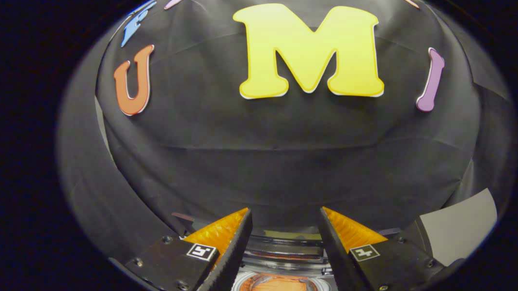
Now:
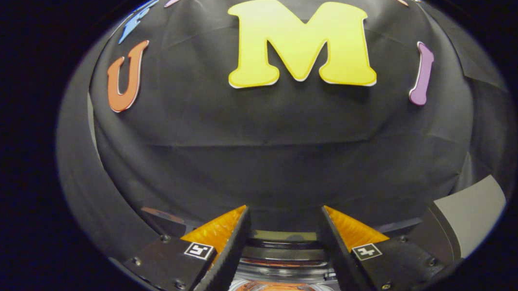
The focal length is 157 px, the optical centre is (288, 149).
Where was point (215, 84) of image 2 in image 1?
[226, 92]
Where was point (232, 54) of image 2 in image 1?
[241, 63]
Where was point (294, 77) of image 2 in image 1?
[303, 88]
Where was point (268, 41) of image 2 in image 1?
[276, 51]
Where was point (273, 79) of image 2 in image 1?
[283, 91]
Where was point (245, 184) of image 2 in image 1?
[256, 184]
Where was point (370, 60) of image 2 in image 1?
[379, 71]
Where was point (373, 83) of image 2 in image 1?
[380, 93]
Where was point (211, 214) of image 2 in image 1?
[224, 209]
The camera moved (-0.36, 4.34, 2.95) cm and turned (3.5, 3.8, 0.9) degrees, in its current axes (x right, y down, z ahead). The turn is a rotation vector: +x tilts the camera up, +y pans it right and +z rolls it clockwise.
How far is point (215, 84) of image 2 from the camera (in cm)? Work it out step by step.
Match in image 1: (226, 92)
Lens distortion: too large to triangulate
Estimated depth ≈ 33.3 cm
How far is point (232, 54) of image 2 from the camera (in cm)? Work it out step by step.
Match in image 1: (241, 63)
Lens distortion: too large to triangulate
Estimated depth ≈ 29.7 cm
